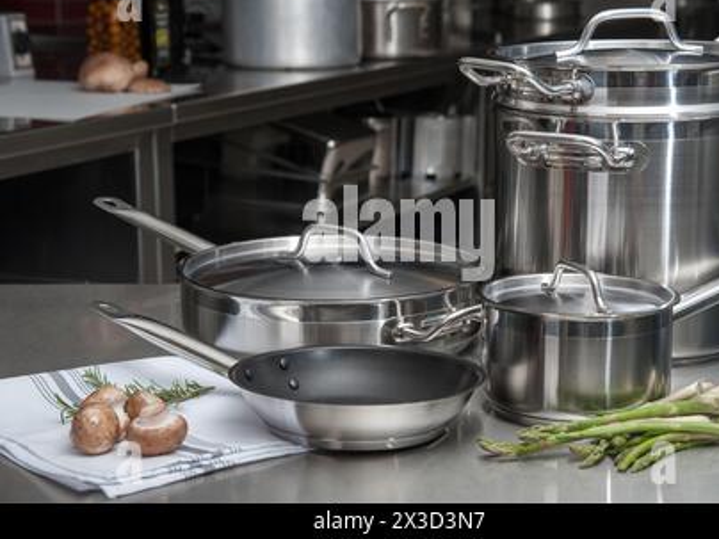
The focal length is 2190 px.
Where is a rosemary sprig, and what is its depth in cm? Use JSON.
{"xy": [132, 388], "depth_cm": 201.8}
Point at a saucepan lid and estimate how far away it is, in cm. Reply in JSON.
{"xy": [328, 267], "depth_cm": 212.2}
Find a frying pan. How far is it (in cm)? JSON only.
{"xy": [335, 388], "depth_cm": 192.0}
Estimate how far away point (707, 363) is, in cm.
217.3
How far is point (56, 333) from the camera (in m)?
2.260
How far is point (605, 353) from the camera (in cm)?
188.8
